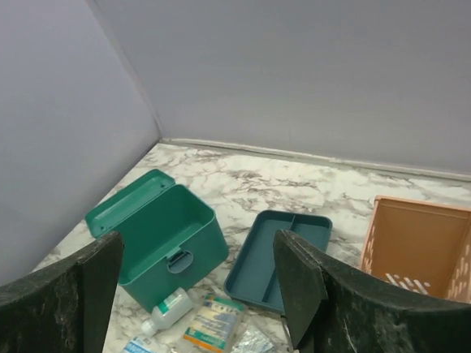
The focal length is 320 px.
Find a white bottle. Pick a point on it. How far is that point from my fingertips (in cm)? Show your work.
Where the fingertips would meet: pixel (198, 235), depth ≈ 14.9 cm
White bottle: pixel (174, 307), depth ≈ 57.5 cm
Forward = object depth − fingertip depth = 57.5 − 14.9 = 42.6 cm
Right of the fingertips ≈ -6.2 cm
Down from the fingertips ≈ 18.3 cm
Total distance = √(forward² + right² + down²) = √(42.6² + (-6.2)² + 18.3²) = 46.8 cm
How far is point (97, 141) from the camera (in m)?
0.941
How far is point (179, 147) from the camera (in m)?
1.034
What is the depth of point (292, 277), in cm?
11.8
